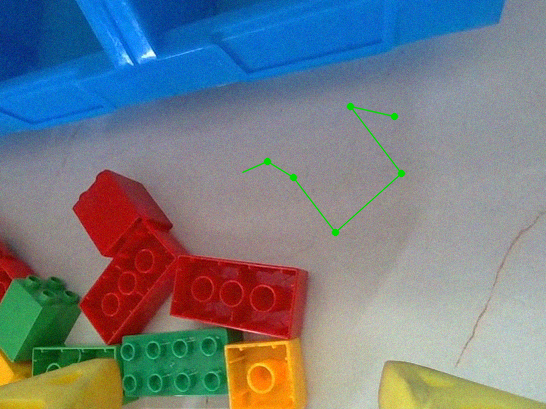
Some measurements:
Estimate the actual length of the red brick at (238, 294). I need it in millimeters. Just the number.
65
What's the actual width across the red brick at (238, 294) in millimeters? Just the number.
31
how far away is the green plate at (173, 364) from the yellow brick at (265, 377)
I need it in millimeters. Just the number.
48
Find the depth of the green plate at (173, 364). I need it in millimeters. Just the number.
196
